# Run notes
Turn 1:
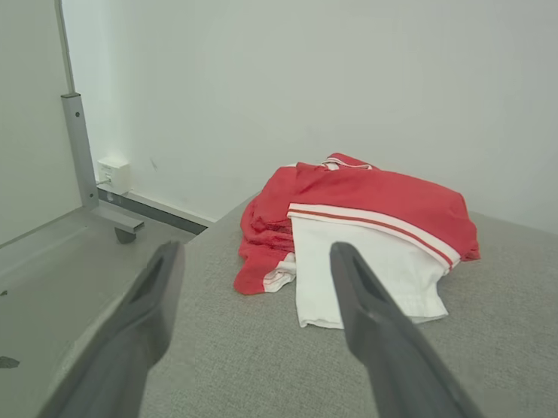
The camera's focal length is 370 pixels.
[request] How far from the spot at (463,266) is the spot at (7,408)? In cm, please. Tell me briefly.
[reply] Roughly 70.0 centimetres in a straight line.
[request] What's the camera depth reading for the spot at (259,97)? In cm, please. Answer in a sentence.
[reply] I'd estimate 83.3 centimetres.
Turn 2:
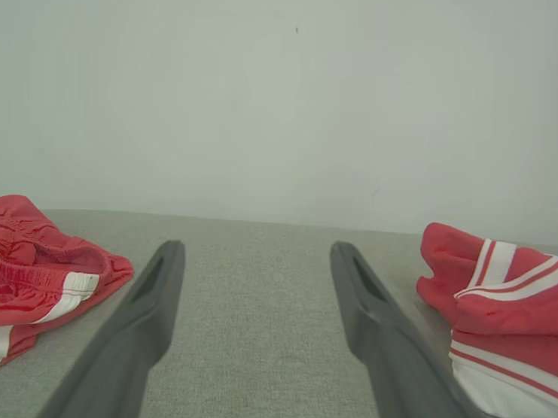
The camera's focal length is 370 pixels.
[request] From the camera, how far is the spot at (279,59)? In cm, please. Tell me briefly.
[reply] Roughly 60.1 centimetres from the viewpoint.
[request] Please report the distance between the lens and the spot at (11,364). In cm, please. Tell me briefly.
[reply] Depth: 22.4 centimetres.
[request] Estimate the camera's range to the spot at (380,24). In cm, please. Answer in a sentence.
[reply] The camera is 60.0 centimetres from the spot at (380,24).
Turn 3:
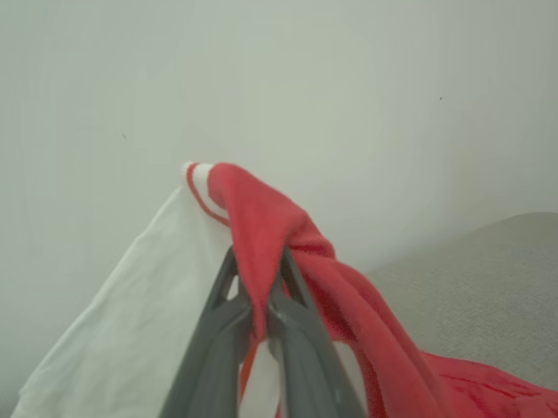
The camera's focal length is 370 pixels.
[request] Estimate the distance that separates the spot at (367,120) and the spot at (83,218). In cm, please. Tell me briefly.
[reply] About 51.5 centimetres.
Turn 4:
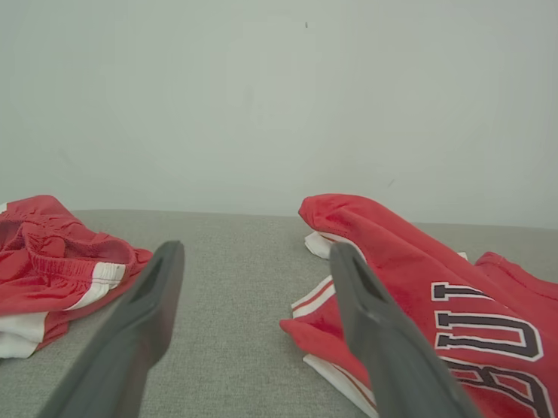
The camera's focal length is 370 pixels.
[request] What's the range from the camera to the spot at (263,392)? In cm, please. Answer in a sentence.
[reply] The depth is 23.3 centimetres.
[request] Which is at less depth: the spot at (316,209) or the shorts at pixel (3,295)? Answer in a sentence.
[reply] The shorts at pixel (3,295) are closest.
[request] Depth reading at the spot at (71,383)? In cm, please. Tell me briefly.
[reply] Maybe 5.9 centimetres.
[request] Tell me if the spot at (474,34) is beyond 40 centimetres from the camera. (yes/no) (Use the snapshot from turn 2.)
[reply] yes
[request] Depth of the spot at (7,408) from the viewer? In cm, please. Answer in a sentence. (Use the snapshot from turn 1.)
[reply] It's roughly 51.2 centimetres from the lens.
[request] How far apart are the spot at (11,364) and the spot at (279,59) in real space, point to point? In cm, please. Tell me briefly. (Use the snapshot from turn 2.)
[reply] roughly 54.6 centimetres
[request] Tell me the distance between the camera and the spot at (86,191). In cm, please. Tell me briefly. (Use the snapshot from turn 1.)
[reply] Roughly 93.5 centimetres from the viewpoint.
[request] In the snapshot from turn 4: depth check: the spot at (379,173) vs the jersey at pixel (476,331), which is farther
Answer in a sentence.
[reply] That would be the spot at (379,173).
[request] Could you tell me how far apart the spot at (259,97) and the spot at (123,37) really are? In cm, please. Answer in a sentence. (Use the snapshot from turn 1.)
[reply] I get 41.7 centimetres.
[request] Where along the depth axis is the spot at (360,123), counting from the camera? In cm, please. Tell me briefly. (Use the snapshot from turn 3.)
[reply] Maybe 68.5 centimetres.
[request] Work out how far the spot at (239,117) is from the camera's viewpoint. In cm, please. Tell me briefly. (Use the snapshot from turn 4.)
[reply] Somewhere near 63.9 centimetres.
